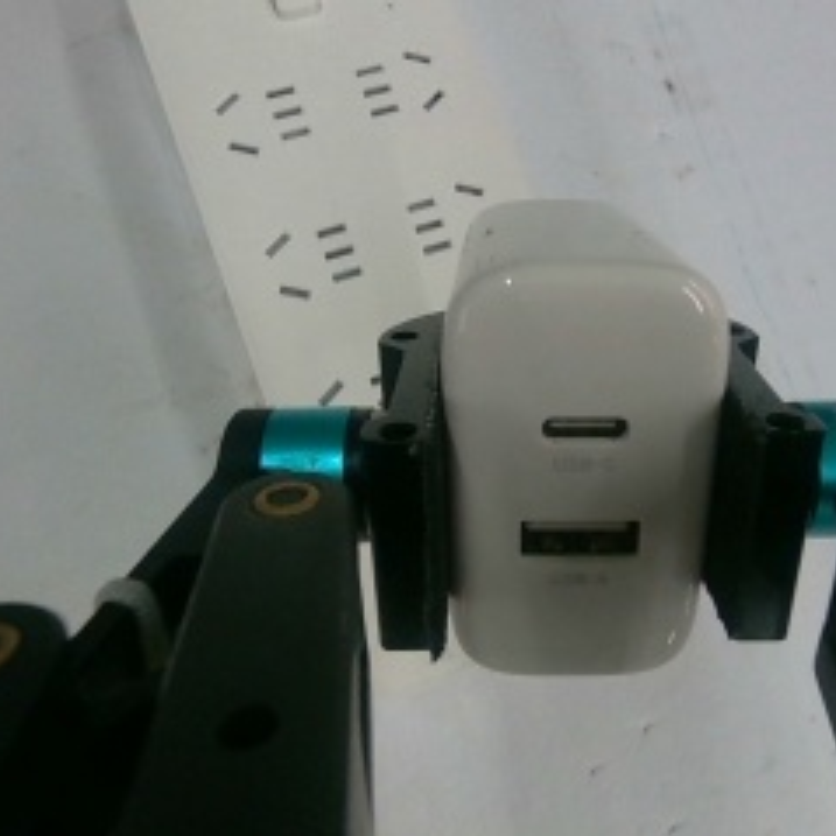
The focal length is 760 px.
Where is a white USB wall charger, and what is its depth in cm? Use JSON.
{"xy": [585, 323], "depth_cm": 8.5}
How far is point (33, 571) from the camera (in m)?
0.201
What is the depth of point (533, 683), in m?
0.217
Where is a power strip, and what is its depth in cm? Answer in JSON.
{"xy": [337, 124], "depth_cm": 20.8}
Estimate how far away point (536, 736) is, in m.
0.215
